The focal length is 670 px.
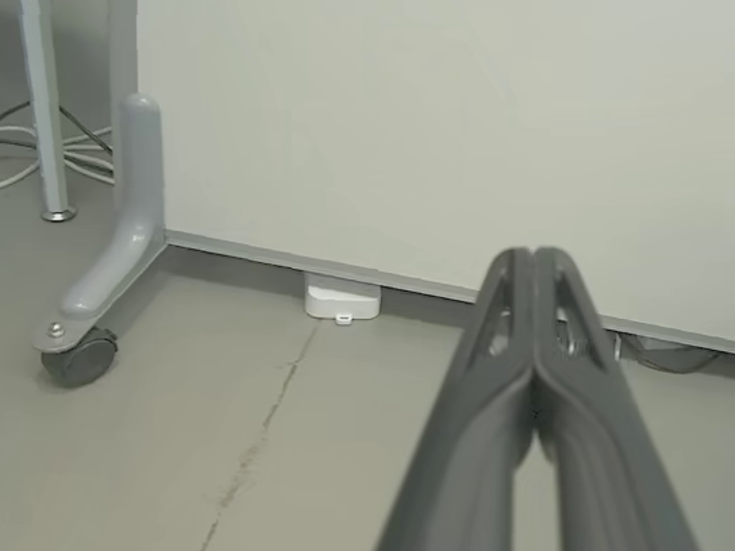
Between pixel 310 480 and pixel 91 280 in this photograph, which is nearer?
pixel 310 480

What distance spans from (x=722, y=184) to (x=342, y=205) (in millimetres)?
445

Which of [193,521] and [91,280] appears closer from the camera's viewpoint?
[193,521]

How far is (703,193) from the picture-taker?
2.273 ft

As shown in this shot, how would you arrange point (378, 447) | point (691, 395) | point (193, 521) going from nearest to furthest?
1. point (193, 521)
2. point (378, 447)
3. point (691, 395)

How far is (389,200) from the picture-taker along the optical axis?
789mm

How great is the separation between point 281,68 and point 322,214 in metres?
0.177

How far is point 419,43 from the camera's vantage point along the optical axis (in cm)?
67.6

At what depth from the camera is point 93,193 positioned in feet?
3.516

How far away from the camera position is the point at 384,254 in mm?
836

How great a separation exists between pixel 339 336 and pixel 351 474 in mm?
205

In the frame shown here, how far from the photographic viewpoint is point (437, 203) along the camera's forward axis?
777mm

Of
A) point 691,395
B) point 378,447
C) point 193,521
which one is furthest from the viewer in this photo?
point 691,395

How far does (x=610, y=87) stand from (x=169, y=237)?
557mm

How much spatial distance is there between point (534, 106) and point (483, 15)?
0.110 meters

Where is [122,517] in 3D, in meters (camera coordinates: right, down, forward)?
(-0.205, 0.209, 0.662)

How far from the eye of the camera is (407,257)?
32.72 inches

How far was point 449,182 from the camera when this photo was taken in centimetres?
75.9

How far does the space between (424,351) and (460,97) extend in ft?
1.082

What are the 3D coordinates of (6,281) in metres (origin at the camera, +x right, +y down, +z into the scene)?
(-0.410, 0.003, 0.902)

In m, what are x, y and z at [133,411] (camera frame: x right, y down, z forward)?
(-0.226, 0.134, 0.757)

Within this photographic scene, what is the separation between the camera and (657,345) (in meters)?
0.878

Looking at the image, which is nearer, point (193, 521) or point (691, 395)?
point (193, 521)
